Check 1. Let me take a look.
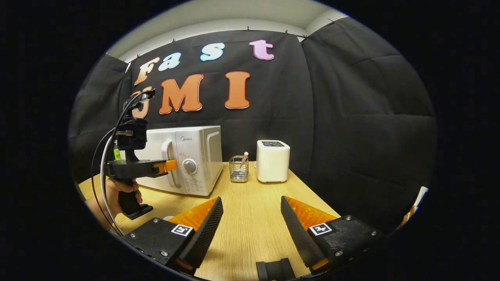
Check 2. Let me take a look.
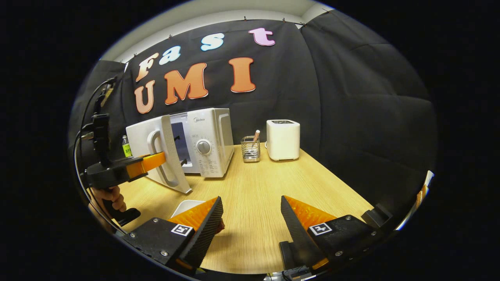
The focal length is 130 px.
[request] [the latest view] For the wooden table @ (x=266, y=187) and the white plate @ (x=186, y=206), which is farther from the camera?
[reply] The wooden table
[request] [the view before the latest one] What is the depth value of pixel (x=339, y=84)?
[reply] 516 mm
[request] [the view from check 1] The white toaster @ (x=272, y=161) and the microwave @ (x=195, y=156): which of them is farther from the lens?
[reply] The white toaster
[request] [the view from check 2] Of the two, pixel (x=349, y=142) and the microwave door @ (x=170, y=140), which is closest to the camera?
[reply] The microwave door @ (x=170, y=140)
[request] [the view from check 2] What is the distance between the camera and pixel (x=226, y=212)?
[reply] 233 mm
